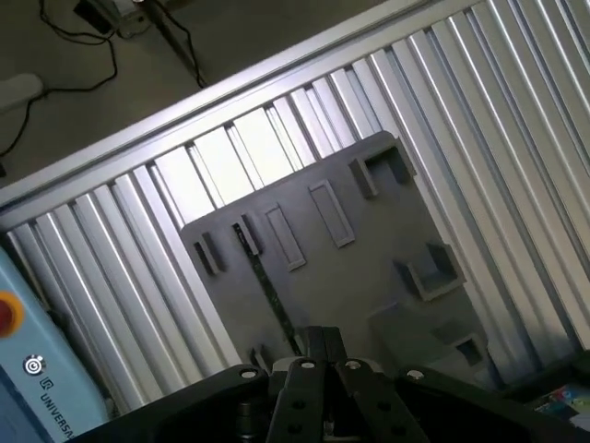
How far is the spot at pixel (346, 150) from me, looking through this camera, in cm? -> 32.0 cm
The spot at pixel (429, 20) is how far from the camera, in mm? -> 326 mm
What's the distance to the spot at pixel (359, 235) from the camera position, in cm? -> 32.0 cm
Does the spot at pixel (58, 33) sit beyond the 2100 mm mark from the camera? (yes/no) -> no
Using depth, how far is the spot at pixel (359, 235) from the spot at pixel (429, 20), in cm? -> 20.5 cm
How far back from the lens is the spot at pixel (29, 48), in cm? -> 120.8 cm
